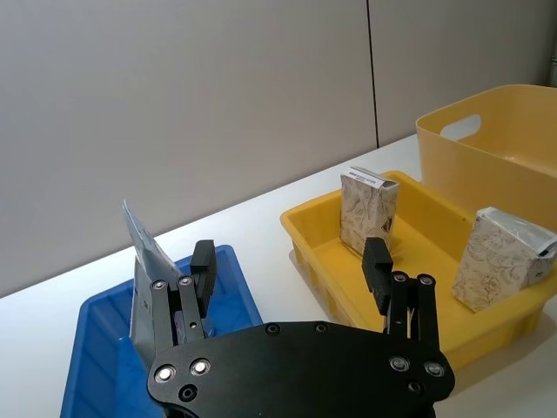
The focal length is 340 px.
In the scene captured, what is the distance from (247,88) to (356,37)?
8.62 inches

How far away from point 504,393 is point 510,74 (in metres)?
0.783

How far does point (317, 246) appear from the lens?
18.61 inches

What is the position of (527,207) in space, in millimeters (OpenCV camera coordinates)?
(262, -2, 356)

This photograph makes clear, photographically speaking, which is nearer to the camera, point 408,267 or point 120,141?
point 408,267

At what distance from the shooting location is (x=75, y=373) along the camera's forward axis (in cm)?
31.4

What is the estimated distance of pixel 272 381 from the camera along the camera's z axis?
10.5 cm

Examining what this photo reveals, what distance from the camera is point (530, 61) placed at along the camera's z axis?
0.815 meters

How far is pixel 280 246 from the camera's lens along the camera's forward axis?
1.669ft

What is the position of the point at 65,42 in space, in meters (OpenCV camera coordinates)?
(-0.258, -0.204, 0.412)

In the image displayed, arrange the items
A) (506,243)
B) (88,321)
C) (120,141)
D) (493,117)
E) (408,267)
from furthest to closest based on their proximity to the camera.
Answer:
(493,117), (120,141), (408,267), (88,321), (506,243)

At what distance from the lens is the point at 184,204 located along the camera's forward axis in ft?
1.892

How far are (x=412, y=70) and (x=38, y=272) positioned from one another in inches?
29.43

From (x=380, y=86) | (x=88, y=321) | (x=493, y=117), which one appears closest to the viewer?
(x=88, y=321)

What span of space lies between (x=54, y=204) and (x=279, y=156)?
362 millimetres

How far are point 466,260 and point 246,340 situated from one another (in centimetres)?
28.4

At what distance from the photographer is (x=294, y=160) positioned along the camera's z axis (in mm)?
643

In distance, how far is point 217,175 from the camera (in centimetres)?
58.1

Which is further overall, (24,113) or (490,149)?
(490,149)

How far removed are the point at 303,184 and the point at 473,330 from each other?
43.0 cm

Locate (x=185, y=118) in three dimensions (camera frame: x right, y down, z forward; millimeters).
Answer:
(-139, -138, 518)

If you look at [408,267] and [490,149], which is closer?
[408,267]

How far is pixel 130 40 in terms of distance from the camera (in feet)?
1.451
